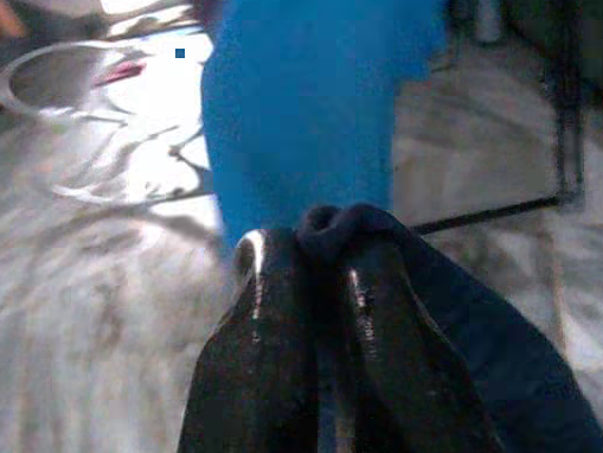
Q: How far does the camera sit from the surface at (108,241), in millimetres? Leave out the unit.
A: 1195
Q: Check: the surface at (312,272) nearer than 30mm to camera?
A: No.
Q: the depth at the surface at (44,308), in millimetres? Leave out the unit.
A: 1063
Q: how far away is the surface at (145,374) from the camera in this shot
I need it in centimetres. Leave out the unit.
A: 89.8
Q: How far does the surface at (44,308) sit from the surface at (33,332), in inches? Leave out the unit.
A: 2.5
